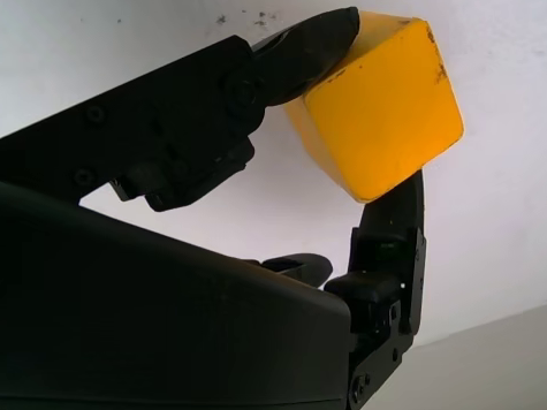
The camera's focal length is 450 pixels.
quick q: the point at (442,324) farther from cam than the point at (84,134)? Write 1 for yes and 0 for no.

1

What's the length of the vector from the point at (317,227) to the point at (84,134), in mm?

285

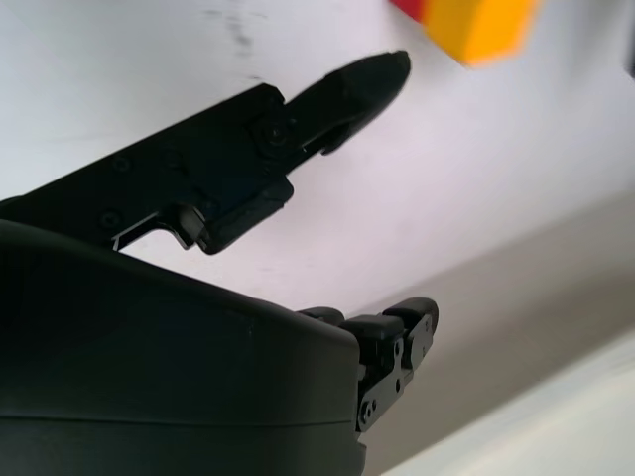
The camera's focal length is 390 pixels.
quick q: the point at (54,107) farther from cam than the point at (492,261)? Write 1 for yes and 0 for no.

0

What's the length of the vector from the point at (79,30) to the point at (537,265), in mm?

917

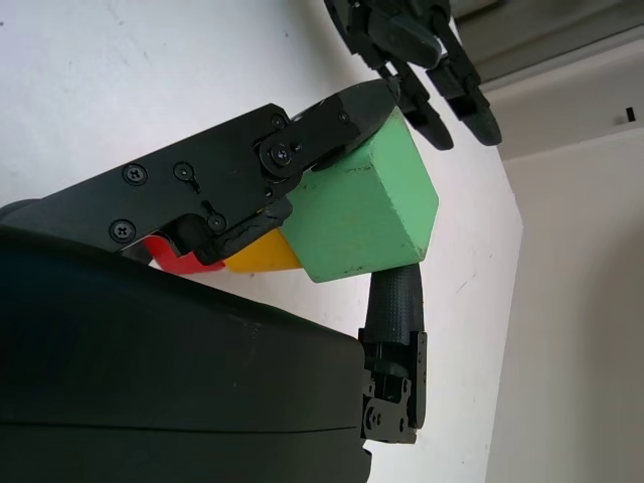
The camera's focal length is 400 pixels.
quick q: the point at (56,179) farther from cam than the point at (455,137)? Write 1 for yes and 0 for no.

0

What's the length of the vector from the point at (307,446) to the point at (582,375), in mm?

787

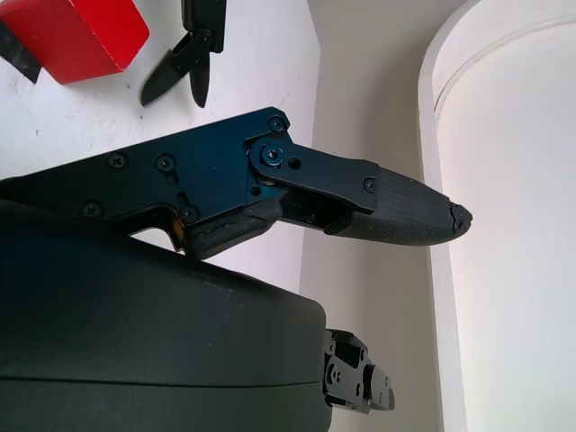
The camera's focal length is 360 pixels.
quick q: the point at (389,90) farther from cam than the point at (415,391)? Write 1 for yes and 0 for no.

1

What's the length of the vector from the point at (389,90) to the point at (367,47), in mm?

144

